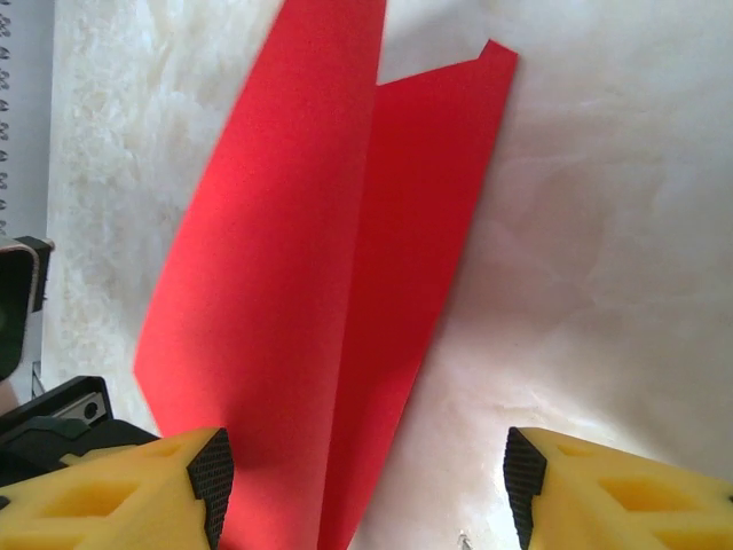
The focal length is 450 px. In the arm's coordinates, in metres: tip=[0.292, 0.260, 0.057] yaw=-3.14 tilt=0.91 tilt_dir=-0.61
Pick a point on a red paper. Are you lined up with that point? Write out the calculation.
Red paper: at (245, 350)
Where the gripper would land if lowered straight down: (488, 409)
Gap right in the image ≈ -0.026 m
Gap up in the image ≈ 0.020 m
Image right, in the arm's axes = (cos(yaw), sin(yaw)) = (cos(-3.14), sin(-3.14)) = (-1.000, -0.002)
Image up, in the arm's axes = (-sin(yaw), cos(yaw)) = (0.002, -1.000)
Move = gap right × image right + gap up × image up = -0.026 × (-1.000, -0.002) + 0.020 × (0.002, -1.000) = (0.026, -0.020) m
Goal = tip + move = (0.292, 0.260) + (0.026, -0.020) = (0.318, 0.240) m
Length of the move = √(0.026² + (-0.020)²) = 0.033 m
Lined up (within 0.02 m)? 0.033 ≥ 0.02, so no
